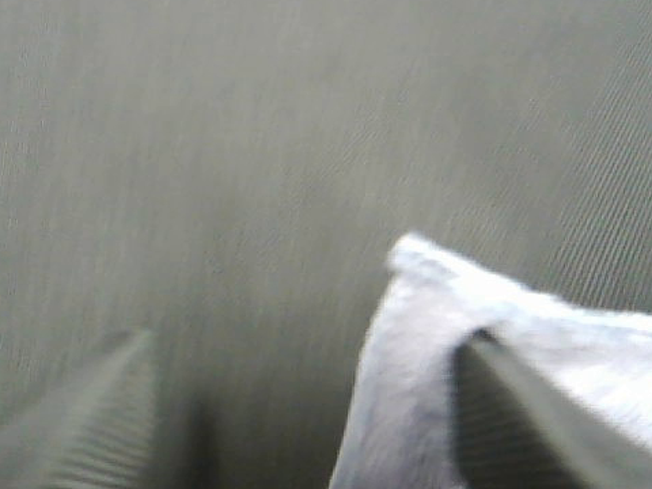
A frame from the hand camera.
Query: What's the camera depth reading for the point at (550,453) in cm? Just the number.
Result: 8.4
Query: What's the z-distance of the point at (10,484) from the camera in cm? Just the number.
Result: 7.1
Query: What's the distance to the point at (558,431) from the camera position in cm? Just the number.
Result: 8.6
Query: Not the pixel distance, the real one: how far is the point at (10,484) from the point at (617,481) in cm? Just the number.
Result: 6.4
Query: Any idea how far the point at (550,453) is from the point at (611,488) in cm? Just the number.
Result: 1.0
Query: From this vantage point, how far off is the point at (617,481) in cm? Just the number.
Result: 7.5
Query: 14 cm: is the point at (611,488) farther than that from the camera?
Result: Nope
